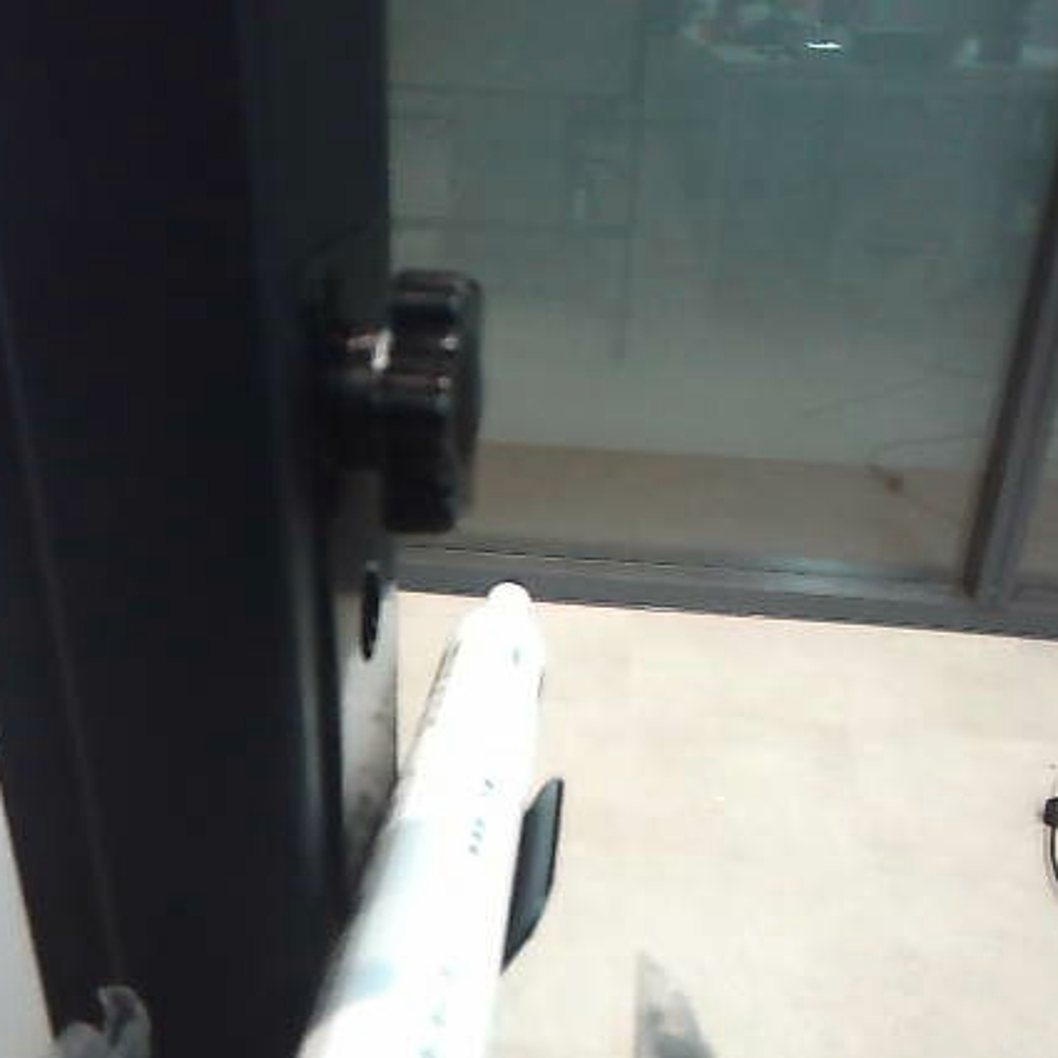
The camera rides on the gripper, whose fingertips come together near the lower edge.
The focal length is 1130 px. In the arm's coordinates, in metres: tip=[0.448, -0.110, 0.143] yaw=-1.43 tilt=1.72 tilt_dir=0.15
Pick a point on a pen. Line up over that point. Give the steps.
Pen: pixel (434, 922)
Where the gripper would land: (393, 1034)
Error right in the picture ≈ 0.002 m
Error up in the picture ≈ 0.009 m
Picture right, in the arm's axes = (cos(yaw), sin(yaw)) = (cos(-1.43), sin(-1.43)) = (0.140, -0.990)
Picture up, in the arm's axes = (-sin(yaw), cos(yaw)) = (0.990, 0.140)
Move = error right × picture right + error up × picture up = 0.002 × (0.140, -0.990) + 0.009 × (0.990, 0.140) = (0.009, -0.001) m
Goal = tip + move = (0.448, -0.110) + (0.009, -0.001) = (0.457, -0.111) m
Distance to move = √(0.009² + (-0.001)²) = 0.009 m
Lined up to begin with (within 0.02 m)? 0.009 < 0.02, so yes
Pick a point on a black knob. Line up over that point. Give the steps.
Black knob: pixel (409, 402)
Where the gripper would land: (393, 1034)
Error right in the picture ≈ -0.001 m
Error up in the picture ≈ 0.013 m
Picture right, in the arm's axes = (cos(yaw), sin(yaw)) = (cos(-1.43), sin(-1.43)) = (0.140, -0.990)
Picture up, in the arm's axes = (-sin(yaw), cos(yaw)) = (0.990, 0.140)
Move = error right × picture right + error up × picture up = -0.001 × (0.140, -0.990) + 0.013 × (0.990, 0.140) = (0.013, 0.003) m
Goal = tip + move = (0.448, -0.110) + (0.013, 0.003) = (0.461, -0.107) m
Distance to move = √(0.013² + 0.003²) = 0.013 m
Lined up to begin with (within 0.02 m)? 0.013 < 0.02, so yes
